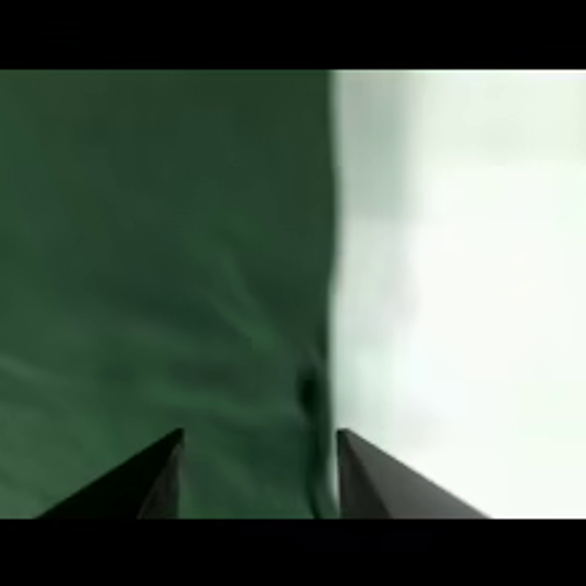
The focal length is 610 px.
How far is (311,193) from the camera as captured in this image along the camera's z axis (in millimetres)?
197

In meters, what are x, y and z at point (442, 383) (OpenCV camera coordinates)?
(0.051, 0.031, 0.211)

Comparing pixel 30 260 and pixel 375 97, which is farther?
pixel 30 260

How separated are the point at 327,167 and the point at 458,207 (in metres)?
0.041

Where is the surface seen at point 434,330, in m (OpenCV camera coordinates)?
(0.046, 0.012, 0.203)

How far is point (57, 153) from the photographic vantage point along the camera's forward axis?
225mm

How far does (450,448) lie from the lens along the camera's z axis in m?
0.223

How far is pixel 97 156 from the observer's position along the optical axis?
0.219 m

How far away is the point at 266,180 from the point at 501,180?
71 mm

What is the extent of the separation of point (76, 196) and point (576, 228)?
170mm

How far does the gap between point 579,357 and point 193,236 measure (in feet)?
0.429

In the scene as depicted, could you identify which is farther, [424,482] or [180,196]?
[180,196]

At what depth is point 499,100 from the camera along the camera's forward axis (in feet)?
0.545

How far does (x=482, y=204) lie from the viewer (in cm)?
17.9

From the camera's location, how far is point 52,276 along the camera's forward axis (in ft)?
0.827

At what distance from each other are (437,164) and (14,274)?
0.590 ft

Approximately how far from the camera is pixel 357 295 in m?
0.208

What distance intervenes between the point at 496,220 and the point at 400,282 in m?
0.035

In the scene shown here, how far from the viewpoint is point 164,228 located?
0.731ft

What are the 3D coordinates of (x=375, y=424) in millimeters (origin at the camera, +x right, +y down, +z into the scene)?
(31, 49, 231)
